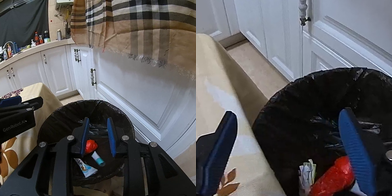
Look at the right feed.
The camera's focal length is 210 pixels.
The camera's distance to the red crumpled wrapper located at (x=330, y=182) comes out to 11.8in.
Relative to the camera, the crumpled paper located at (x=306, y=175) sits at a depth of 12.0in.
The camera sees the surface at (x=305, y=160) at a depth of 12.6in.
